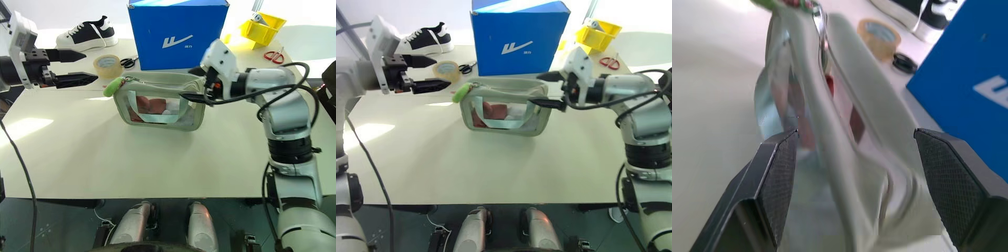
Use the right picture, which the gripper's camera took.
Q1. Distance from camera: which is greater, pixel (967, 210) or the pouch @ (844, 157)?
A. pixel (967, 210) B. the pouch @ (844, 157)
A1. B.

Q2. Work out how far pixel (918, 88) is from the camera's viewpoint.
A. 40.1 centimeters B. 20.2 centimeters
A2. A.

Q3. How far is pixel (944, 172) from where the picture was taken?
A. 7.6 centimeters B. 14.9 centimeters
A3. A.

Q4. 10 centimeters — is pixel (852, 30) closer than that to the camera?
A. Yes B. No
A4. B.

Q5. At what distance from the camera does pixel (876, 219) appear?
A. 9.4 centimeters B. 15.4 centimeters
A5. A.

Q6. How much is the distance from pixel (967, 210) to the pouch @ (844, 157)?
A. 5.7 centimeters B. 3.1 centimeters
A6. A.

